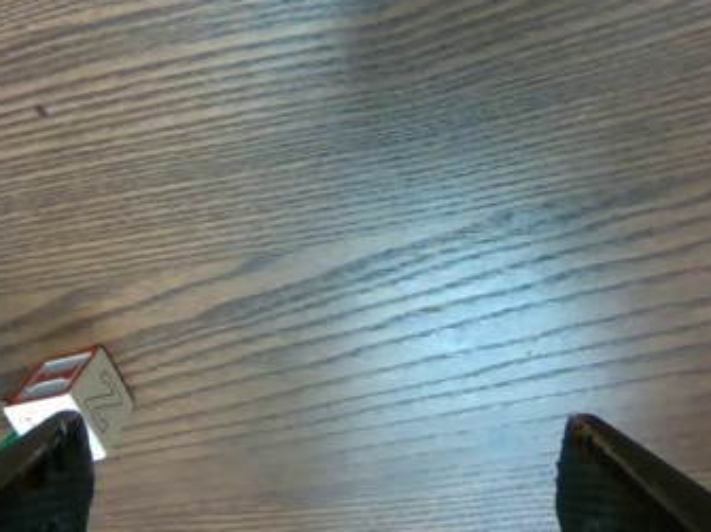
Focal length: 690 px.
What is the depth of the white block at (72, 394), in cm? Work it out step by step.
True size ~ 4.2 cm
Edge pixels: (28, 379), (130, 414)
Apparent size = sqrt((130 - 28)**2 + (414 - 379)**2) = 108 px
Distance = focal length * true size / apparent size = 690 * 4.2 / 108 = 26.8 cm
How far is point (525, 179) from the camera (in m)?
0.215
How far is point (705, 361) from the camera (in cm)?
23.1
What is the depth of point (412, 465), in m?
0.271
